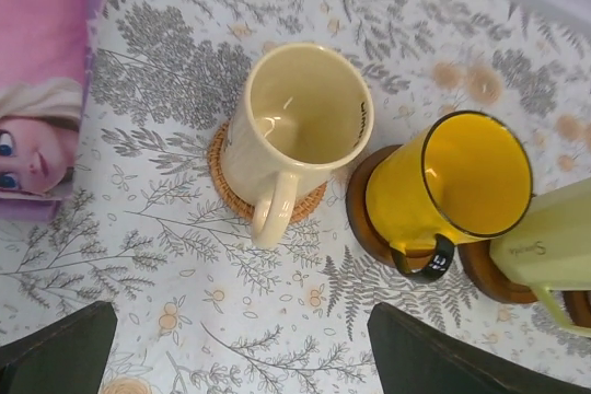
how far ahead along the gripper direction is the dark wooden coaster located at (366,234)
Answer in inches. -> 6.1 inches forward.
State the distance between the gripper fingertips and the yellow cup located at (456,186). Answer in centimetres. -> 27.8 centimetres away.
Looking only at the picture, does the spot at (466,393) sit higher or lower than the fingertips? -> The spot at (466,393) is lower in the picture.
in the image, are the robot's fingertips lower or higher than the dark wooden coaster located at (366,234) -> The robot's fingertips are lower in the image.
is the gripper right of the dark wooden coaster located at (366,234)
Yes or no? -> No.
